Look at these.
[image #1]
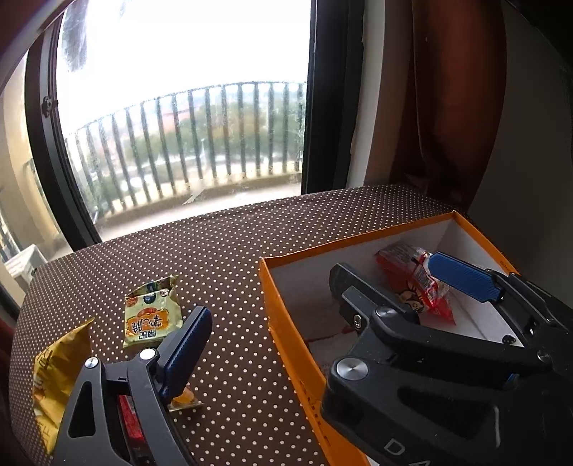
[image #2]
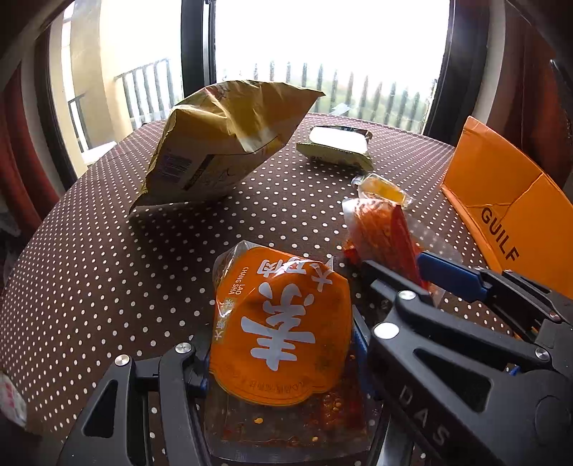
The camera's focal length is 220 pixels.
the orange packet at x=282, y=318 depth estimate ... 0.075 m
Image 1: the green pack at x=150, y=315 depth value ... 0.223 m
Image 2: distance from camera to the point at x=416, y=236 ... 0.154 m
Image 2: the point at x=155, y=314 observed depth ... 0.102 m
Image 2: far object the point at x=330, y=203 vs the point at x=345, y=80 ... the point at x=345, y=80
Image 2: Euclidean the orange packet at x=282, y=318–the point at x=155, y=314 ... 0.078 m
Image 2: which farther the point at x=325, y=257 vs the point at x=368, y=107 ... the point at x=368, y=107
